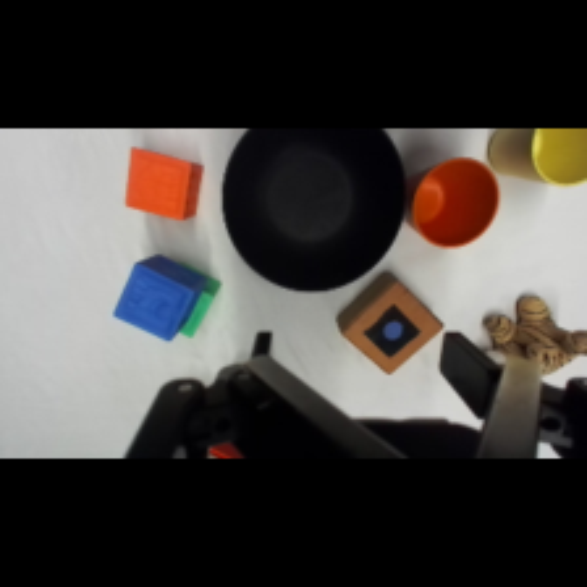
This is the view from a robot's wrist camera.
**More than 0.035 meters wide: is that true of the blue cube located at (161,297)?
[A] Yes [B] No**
[A] Yes

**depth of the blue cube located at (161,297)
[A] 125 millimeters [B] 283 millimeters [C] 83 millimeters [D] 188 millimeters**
[B] 283 millimeters

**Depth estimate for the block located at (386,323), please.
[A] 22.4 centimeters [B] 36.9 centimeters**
[B] 36.9 centimeters

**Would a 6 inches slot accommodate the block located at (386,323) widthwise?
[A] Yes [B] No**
[A] Yes

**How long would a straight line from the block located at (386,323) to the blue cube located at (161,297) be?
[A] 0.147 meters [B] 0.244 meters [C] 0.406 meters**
[B] 0.244 meters

